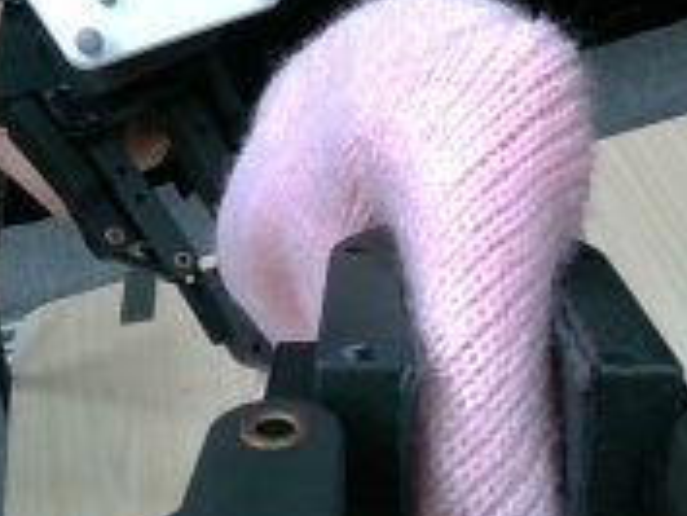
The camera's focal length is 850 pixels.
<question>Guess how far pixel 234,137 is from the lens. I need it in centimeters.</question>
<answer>Relative to the camera, pixel 234,137 sits at a depth of 28.1 centimeters.</answer>
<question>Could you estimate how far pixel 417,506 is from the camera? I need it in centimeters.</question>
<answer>The camera sees pixel 417,506 at a depth of 8.0 centimeters.</answer>
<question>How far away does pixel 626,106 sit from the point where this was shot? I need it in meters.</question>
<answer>Looking through the camera, pixel 626,106 is about 1.478 meters away.</answer>
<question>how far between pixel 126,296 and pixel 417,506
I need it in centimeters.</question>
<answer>distance from pixel 126,296 to pixel 417,506 is roughly 49.6 centimeters</answer>
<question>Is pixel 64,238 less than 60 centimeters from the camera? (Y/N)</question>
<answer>N</answer>
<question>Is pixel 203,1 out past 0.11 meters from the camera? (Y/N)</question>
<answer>Y</answer>
